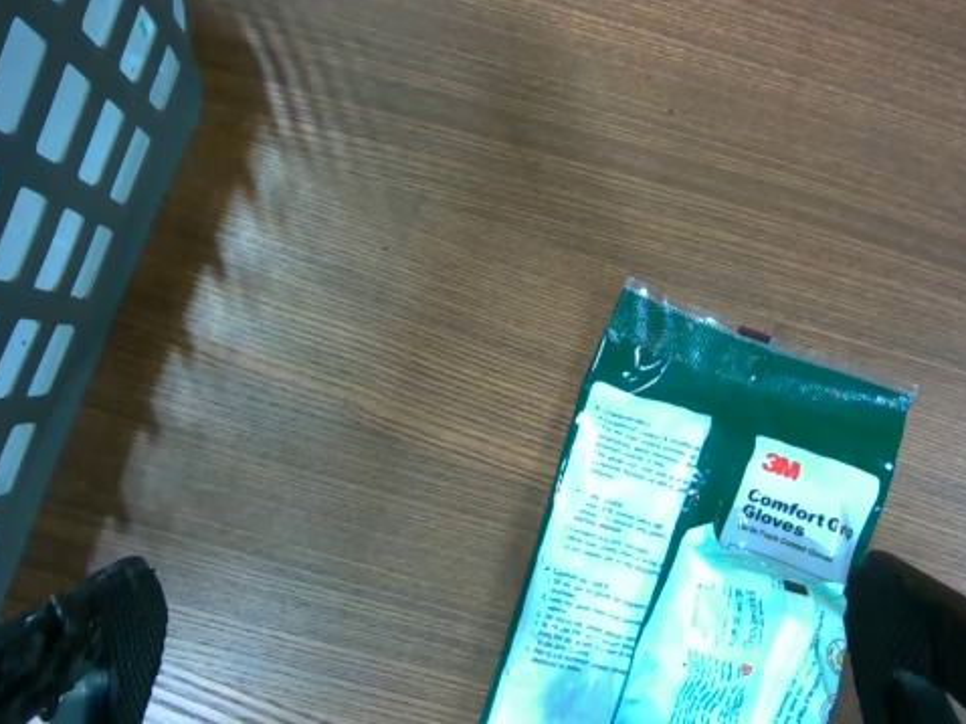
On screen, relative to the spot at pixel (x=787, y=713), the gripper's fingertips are higher.
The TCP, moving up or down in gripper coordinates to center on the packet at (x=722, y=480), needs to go 9.0 centimetres down.
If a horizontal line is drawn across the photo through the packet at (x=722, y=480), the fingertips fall below it.
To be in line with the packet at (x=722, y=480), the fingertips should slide 8.9 centimetres right.
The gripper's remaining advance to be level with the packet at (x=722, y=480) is 15.0 centimetres.
